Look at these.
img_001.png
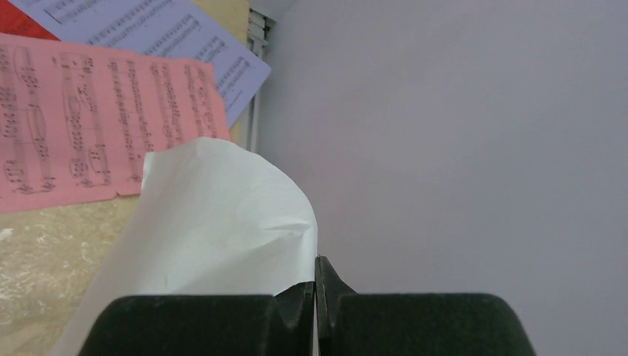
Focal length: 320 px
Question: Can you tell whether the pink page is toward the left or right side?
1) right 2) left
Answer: 2

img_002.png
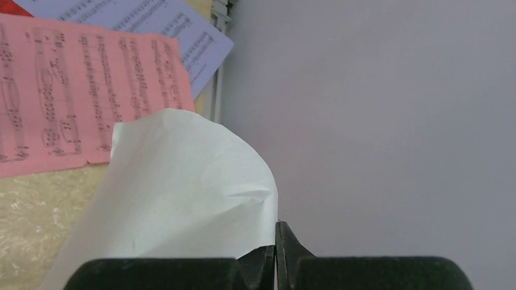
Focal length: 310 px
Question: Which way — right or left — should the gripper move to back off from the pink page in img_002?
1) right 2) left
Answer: 1

